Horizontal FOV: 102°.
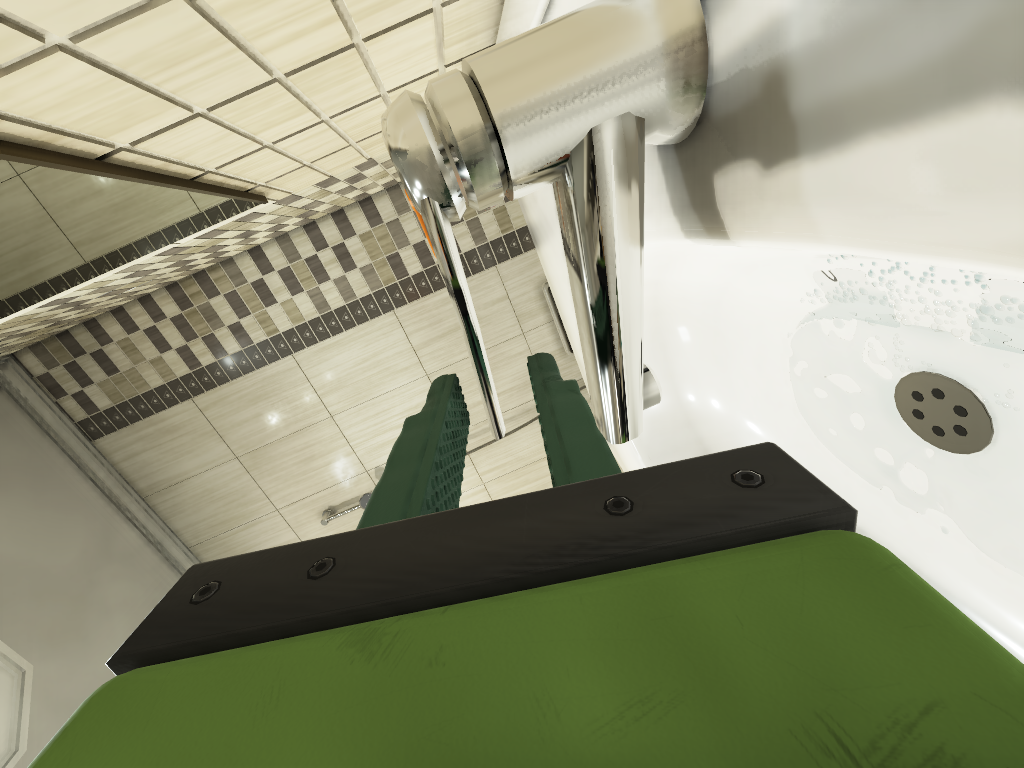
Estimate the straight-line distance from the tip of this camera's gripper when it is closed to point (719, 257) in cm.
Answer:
24.4

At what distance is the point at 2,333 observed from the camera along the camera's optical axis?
3.618 feet

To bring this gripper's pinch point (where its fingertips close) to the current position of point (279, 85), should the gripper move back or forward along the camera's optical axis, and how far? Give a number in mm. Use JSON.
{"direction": "forward", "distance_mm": 75}

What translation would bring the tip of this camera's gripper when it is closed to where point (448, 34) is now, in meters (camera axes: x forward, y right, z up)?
(0.104, -0.038, 0.246)

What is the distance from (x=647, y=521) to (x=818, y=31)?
12.0 cm

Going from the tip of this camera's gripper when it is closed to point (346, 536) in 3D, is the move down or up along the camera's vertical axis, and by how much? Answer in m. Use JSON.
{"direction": "down", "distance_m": 0.026}

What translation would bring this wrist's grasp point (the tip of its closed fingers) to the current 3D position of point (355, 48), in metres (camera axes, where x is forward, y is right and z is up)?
(0.071, -0.090, 0.210)

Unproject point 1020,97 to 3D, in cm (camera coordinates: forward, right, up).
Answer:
(7.0, 8.6, 4.8)

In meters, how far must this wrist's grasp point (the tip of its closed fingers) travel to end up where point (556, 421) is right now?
0.070

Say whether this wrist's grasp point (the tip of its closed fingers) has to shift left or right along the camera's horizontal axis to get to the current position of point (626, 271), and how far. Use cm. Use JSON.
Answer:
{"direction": "right", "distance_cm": 5.1}

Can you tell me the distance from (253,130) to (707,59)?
318 millimetres

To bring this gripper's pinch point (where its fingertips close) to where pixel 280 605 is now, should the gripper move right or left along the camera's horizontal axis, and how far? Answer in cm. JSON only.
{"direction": "left", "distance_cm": 2.9}

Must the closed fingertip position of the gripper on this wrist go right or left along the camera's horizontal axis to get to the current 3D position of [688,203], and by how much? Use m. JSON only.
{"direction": "right", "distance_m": 0.082}

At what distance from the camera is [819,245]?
5.01 inches

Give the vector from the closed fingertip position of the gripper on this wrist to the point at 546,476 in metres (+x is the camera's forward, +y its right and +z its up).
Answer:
(1.707, 0.164, -0.421)

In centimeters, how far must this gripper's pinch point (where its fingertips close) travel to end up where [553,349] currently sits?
152.5

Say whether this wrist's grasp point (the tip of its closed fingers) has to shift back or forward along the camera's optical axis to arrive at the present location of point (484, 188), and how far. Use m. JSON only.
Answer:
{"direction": "back", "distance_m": 0.038}

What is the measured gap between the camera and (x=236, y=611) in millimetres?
65

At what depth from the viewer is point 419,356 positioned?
1631 mm

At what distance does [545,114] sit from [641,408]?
0.121 m
